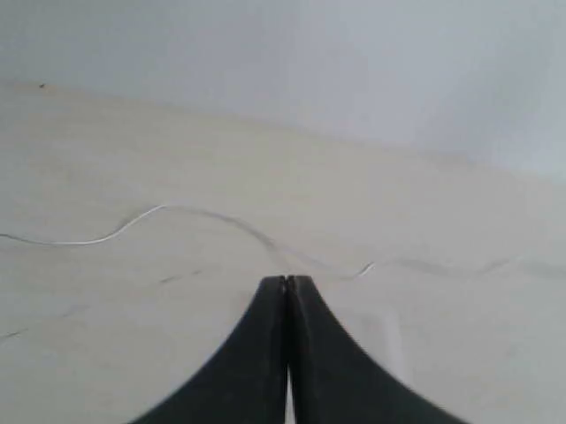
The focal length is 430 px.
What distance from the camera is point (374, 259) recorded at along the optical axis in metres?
0.474

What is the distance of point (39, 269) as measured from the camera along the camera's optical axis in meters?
0.351

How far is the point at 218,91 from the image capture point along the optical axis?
640 mm

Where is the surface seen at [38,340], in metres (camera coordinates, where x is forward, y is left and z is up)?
(0.300, 0.166, -0.101)

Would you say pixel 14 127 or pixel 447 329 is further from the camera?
pixel 14 127

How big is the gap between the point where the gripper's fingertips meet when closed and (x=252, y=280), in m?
0.286

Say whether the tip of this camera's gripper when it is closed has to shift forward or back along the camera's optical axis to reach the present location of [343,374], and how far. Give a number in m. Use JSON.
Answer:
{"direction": "back", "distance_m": 0.048}

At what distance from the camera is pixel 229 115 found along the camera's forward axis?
661mm

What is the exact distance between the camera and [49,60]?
60.7cm

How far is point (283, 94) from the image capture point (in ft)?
2.122

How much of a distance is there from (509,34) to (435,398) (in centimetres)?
50.9

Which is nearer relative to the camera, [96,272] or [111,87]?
[96,272]

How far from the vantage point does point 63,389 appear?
0.276 meters

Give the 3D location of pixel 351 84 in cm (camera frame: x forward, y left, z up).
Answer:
(64.4, -10.3, 16.0)

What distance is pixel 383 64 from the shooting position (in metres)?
0.630

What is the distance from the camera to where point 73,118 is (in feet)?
1.869

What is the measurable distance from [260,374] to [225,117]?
61.2 centimetres

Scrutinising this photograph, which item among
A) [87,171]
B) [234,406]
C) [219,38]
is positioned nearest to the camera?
[234,406]

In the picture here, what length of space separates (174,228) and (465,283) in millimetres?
318

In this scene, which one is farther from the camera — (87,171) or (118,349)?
(87,171)

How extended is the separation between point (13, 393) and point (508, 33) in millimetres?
686

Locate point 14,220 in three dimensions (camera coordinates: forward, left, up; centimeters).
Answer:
(39.0, 23.7, -2.5)

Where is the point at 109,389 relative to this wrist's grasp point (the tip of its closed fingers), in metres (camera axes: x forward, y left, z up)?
(0.165, 0.113, -0.096)

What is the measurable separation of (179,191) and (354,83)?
313mm

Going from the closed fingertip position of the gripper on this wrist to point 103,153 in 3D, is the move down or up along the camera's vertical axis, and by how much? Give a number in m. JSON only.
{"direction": "up", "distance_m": 0.078}

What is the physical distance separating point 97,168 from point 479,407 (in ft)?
1.430

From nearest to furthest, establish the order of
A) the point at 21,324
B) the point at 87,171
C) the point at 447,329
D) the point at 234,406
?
the point at 234,406
the point at 21,324
the point at 447,329
the point at 87,171
